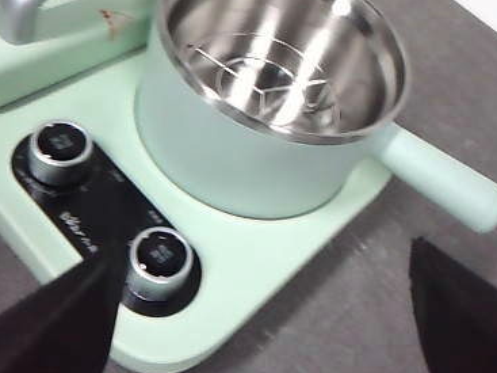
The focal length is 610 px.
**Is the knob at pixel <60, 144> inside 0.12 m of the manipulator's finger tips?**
No.

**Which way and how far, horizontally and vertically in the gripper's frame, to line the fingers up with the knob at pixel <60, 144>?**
Left: 0.115 m and down: 0.067 m.

